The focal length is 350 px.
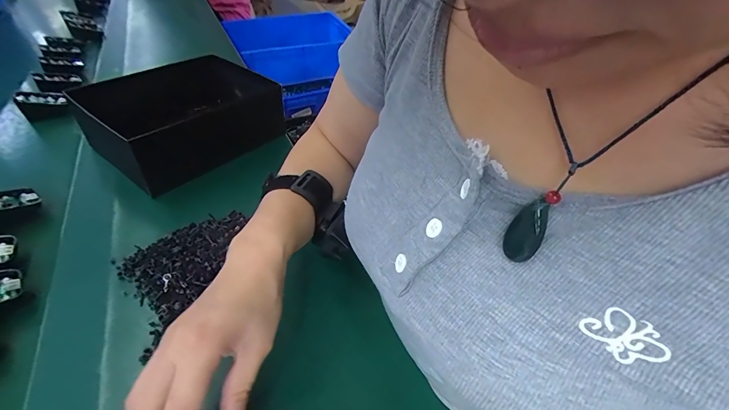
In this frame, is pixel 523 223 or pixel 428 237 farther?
pixel 428 237

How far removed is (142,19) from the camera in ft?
3.187

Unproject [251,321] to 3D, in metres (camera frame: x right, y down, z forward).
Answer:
(-0.075, 0.077, 0.229)

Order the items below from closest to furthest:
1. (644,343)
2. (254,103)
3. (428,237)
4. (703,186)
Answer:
(703,186)
(644,343)
(428,237)
(254,103)

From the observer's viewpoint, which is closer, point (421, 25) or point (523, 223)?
point (523, 223)

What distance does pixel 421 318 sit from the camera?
7.85 inches

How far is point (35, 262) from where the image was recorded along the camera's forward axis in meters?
0.361

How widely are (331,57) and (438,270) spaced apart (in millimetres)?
1352

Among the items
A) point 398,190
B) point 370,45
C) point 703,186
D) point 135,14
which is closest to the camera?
point 703,186

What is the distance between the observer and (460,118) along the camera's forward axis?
20.1 cm

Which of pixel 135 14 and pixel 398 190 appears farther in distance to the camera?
pixel 135 14

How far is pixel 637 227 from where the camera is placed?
13.0cm

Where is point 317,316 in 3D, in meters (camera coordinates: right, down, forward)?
(-0.045, 0.105, 0.329)

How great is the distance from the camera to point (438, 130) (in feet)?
0.671

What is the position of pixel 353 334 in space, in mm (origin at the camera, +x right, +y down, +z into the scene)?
(-10, 120, 323)

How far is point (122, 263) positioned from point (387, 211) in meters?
0.295

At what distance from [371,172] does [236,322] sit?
13.5 centimetres

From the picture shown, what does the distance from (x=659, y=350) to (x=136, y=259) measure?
41.4 centimetres

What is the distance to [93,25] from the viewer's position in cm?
86.9

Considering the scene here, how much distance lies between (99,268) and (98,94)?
0.766 ft

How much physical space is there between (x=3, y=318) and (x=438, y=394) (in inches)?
15.12

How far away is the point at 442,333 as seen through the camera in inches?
7.41

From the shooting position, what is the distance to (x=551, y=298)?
15.9 cm
